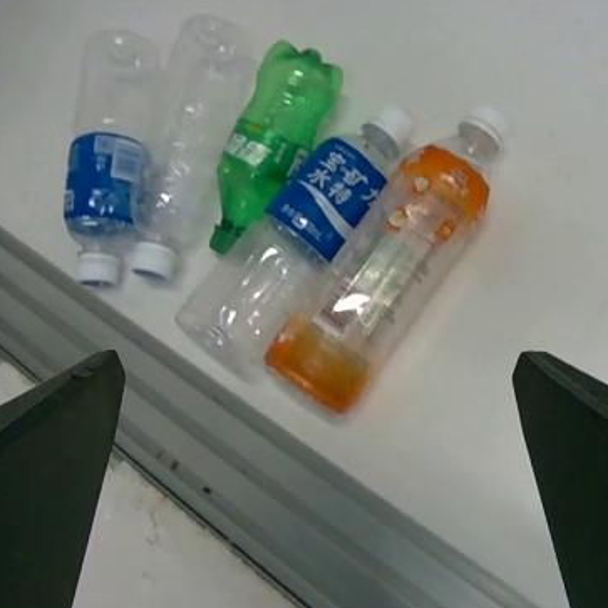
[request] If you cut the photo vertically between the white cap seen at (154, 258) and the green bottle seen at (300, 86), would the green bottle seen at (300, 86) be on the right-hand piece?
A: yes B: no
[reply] A: yes
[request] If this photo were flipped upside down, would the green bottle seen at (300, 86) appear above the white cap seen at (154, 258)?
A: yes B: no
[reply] B: no
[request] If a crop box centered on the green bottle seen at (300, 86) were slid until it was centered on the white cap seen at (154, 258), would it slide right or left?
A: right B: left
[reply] B: left
